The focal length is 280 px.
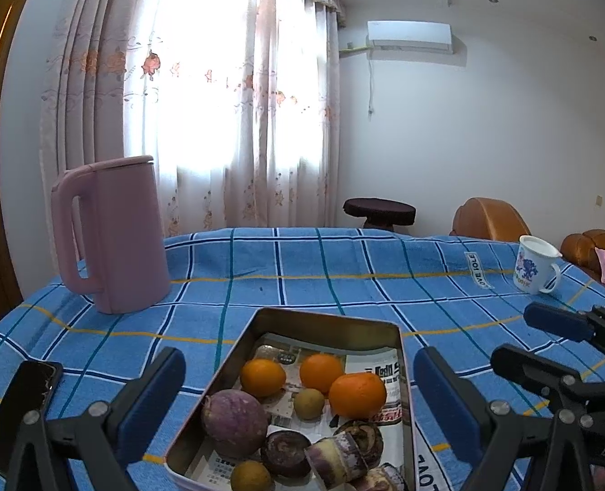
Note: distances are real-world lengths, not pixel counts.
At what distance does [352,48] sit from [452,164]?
149.0cm

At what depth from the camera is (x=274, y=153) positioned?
1.672m

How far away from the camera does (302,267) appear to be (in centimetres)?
45.9

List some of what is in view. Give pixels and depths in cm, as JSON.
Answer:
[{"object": "bench", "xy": [379, 209], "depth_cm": 209.2}, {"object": "small greenish-brown fruit", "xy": [309, 404], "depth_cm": 19.5}, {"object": "round purple tuber", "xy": [234, 422], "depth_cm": 14.3}]

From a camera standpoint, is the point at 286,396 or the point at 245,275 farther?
the point at 245,275

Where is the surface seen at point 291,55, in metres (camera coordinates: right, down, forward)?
(-0.071, -1.358, 1.629)

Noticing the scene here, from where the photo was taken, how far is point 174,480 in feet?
0.331

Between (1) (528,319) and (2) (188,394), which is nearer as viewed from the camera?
(1) (528,319)

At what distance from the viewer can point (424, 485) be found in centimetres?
12.6

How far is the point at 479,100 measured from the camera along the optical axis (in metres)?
1.892

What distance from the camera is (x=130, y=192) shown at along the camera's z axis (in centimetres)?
30.9

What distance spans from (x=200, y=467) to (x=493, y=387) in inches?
11.31

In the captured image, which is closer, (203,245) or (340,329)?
(340,329)

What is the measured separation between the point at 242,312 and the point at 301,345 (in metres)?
0.099

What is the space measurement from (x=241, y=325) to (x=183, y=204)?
1.012 meters

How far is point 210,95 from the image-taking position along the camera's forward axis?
1129 mm

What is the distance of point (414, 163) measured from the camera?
2358mm

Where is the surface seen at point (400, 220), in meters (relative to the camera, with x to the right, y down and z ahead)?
(0.771, -0.210, 2.096)
